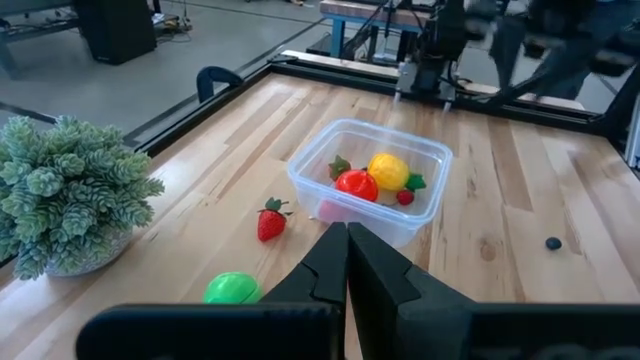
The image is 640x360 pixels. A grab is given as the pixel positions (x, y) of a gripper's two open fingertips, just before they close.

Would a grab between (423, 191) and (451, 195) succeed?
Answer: Yes

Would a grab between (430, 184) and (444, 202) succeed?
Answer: No

